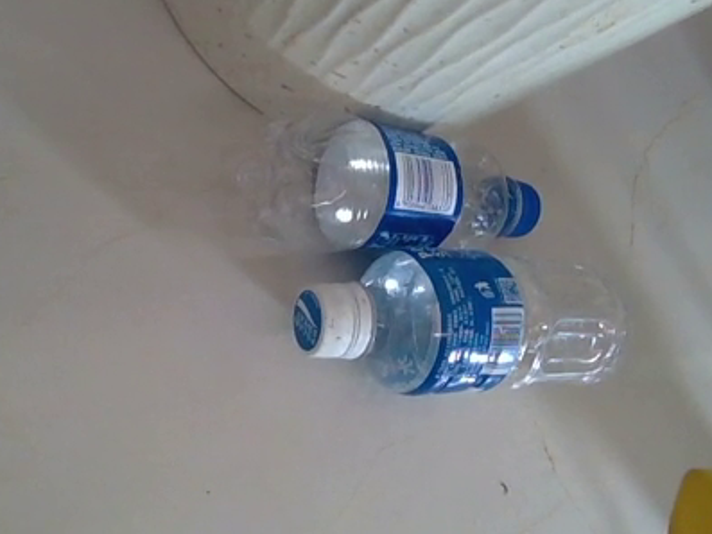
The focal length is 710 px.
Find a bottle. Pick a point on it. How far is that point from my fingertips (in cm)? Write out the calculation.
Where the fingertips would meet: at (315, 508), depth ≈ 9.4 cm
Bottle: at (436, 319), depth ≈ 27.8 cm
Forward = object depth - fingertip depth = 27.8 - 9.4 = 18.4 cm
Right of the fingertips ≈ 5.1 cm
Down from the fingertips ≈ -0.6 cm
Total distance = √(forward² + right² + down²) = √(18.4² + 5.1² + (-0.6)²) = 19.1 cm
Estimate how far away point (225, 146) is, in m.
0.32
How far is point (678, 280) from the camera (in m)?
0.46
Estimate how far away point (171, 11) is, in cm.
32.7
